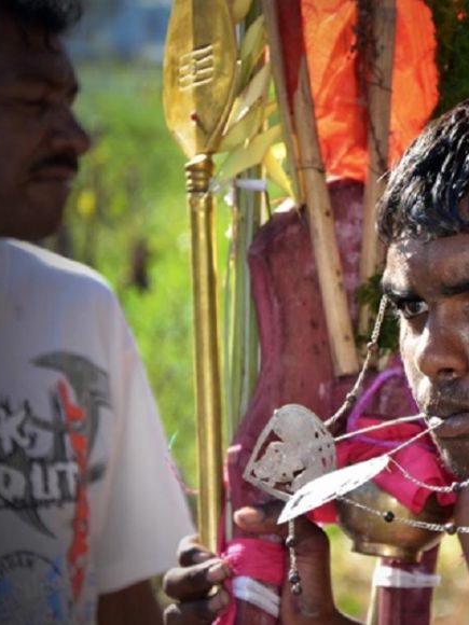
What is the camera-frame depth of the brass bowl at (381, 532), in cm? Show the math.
Edges: (336, 511), (441, 535)
True size parallel to the image plane ≈ 19.4 cm
Apparent size = √((441 − 336)² + (535 − 511)²) = 108 px
Focal length ≈ 1400 px
Depth = focal length × true size / apparent size = 1400 × 19.4 / 108 = 251.5 cm
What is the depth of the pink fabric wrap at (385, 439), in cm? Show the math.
Edges: (399, 368), (400, 503)
True size parallel to the image plane ≈ 24.4 cm
Apparent size = √((400 − 399)² + (503 − 368)²) = 135 px
Depth = focal length × true size / apparent size = 1400 × 24.4 / 135 = 253.0 cm
